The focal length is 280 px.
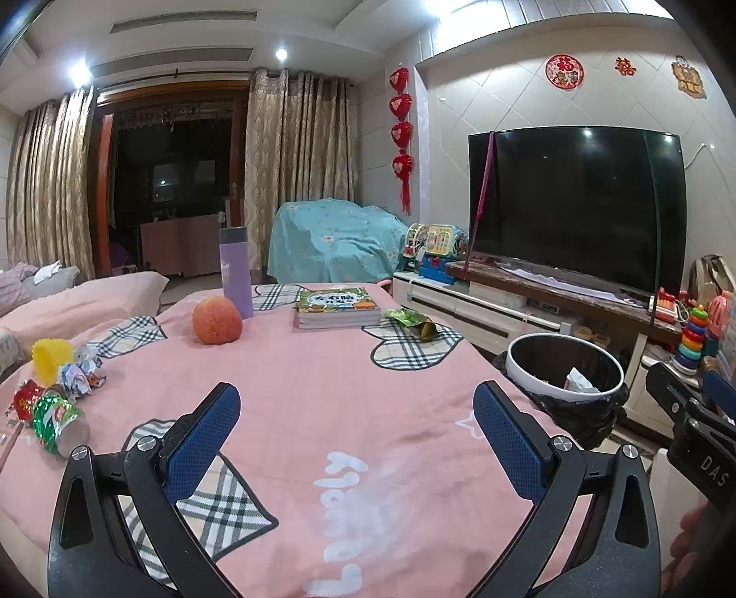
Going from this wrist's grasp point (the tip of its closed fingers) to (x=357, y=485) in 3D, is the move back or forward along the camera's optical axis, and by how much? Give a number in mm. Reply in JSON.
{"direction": "forward", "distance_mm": 78}

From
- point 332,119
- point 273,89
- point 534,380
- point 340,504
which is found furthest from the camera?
point 332,119

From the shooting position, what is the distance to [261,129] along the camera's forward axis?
1924 millimetres

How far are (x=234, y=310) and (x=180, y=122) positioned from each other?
3.202 metres

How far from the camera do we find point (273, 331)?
53.0 centimetres

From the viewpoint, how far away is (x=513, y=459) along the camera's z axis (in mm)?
71

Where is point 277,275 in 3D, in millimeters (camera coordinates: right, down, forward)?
(-610, -215, 2175)

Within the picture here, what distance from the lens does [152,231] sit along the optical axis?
2.645 m

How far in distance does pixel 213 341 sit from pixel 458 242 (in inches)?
61.48

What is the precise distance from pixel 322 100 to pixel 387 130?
766 millimetres

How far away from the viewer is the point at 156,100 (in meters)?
1.656

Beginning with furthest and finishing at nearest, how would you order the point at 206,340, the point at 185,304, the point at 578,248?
the point at 578,248, the point at 185,304, the point at 206,340

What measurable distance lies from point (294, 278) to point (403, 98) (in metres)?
1.538

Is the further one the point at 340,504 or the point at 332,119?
the point at 332,119

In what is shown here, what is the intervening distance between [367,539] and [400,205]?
2055mm

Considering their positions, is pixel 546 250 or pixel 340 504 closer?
pixel 340 504

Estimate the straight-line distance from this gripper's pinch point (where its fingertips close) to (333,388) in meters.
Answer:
0.239

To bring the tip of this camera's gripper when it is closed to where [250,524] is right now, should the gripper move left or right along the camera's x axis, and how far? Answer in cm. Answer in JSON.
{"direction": "left", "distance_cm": 8.1}

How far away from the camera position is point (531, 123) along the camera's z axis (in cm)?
102.1

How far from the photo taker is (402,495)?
19.6cm

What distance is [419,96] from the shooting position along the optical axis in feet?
5.163

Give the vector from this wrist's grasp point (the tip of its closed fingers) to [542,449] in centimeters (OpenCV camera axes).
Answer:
(5.4, 0.7, -7.0)

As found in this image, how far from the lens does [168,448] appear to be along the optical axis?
0.199 feet

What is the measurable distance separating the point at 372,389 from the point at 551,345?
342 millimetres

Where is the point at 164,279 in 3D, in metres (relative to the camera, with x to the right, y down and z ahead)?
(-1.520, -0.182, 1.907)

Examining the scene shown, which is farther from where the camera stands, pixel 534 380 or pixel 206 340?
pixel 206 340

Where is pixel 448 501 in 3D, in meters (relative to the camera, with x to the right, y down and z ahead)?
(0.078, 0.165, 0.185)
